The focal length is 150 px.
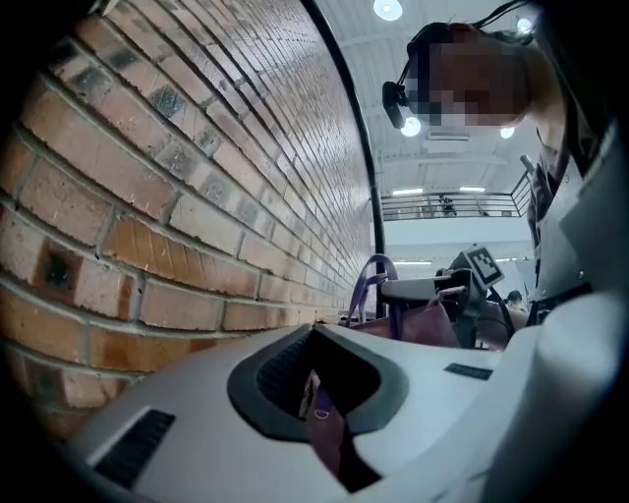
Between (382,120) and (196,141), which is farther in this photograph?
(382,120)

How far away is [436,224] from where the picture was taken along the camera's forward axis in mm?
3201

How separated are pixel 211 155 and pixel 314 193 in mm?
400

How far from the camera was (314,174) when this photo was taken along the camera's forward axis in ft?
1.79

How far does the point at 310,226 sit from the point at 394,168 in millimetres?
5893

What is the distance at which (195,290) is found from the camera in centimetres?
16.8

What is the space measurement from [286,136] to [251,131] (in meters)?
0.15

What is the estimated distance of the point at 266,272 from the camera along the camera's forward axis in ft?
1.00

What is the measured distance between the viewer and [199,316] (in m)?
0.17

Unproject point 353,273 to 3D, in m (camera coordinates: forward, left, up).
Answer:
(1.257, -0.329, -0.195)

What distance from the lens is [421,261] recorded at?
4212mm

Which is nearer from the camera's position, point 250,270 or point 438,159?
point 250,270

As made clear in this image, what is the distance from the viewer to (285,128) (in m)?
0.36

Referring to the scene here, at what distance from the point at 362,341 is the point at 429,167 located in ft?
22.17

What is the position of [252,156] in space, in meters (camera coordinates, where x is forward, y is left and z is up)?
(0.260, 0.129, 0.194)

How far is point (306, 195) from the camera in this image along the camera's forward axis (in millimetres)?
473

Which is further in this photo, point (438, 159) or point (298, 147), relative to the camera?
point (438, 159)

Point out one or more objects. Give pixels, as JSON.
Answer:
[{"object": "bag", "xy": [418, 321]}]
